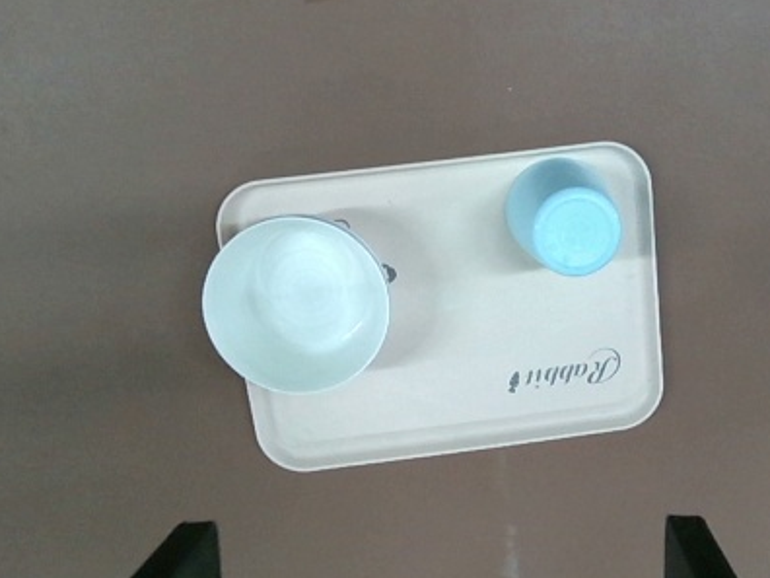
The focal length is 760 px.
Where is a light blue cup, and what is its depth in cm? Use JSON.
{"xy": [562, 216], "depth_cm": 46.0}
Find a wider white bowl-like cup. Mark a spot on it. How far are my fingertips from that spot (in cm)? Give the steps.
Where the fingertips would meet: pixel (446, 532), depth ≈ 16.4 cm
Wider white bowl-like cup: pixel (298, 302), depth ≈ 52.5 cm
Forward = object depth − fingertip depth = 52.5 − 16.4 = 36.1 cm
Right of the fingertips ≈ -12.6 cm
Down from the fingertips ≈ -2.4 cm
Straight-line distance = √(forward² + right² + down²) = √(36.1² + (-12.6)² + (-2.4)²) = 38.3 cm
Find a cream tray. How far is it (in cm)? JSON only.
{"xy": [450, 405], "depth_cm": 56.8}
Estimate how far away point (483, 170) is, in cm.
53.3
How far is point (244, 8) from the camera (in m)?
0.498
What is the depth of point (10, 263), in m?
0.521
